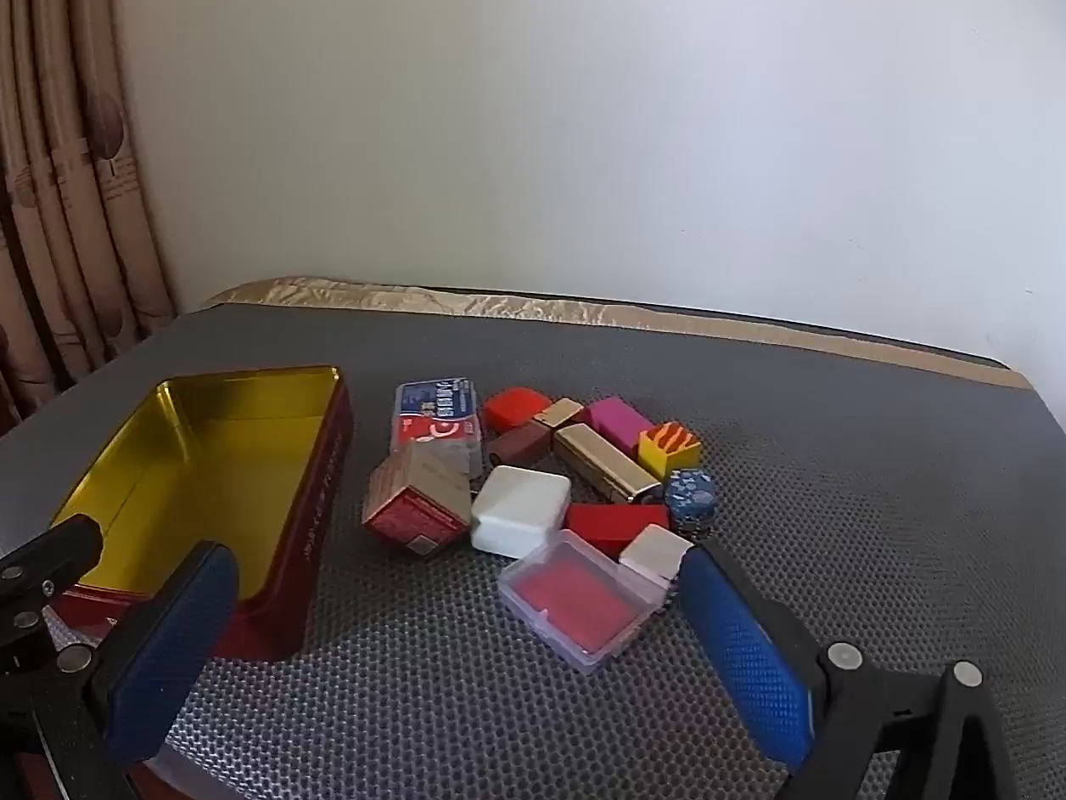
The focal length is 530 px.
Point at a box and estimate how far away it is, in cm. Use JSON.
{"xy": [417, 504], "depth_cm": 29.7}
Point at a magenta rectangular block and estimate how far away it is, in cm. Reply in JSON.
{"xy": [614, 419], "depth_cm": 38.5}
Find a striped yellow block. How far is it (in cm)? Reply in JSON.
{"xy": [671, 446], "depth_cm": 33.3}
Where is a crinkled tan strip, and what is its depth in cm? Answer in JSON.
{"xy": [294, 289], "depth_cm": 75.8}
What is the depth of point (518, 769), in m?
0.209
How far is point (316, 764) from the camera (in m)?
0.214
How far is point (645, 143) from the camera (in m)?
0.498
